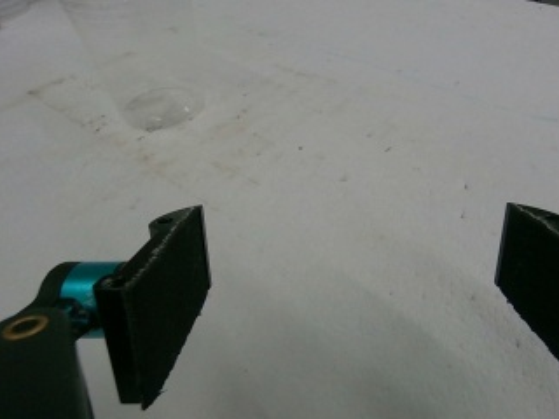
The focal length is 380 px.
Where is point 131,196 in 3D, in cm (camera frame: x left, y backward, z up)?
(6.6, -17.6, 0.6)

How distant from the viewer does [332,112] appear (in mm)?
215

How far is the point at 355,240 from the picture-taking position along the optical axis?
150mm

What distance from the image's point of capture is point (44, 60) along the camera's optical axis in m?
0.284

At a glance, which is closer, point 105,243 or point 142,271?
point 142,271

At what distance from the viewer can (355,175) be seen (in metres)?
0.177

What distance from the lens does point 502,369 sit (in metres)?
0.110

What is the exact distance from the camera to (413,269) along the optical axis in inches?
5.43

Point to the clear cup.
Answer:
(158, 105)

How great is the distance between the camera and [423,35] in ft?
0.938

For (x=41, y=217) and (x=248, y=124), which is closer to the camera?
(x=41, y=217)

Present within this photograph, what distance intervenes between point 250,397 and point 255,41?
0.836 ft

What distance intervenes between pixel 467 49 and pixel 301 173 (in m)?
0.182

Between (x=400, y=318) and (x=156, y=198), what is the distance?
115 millimetres

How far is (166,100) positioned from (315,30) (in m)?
0.152

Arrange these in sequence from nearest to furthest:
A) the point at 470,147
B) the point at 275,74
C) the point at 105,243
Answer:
the point at 105,243 → the point at 470,147 → the point at 275,74

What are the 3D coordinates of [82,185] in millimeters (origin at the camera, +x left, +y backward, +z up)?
(90, -184, 11)

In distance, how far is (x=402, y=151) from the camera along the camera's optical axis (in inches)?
7.36
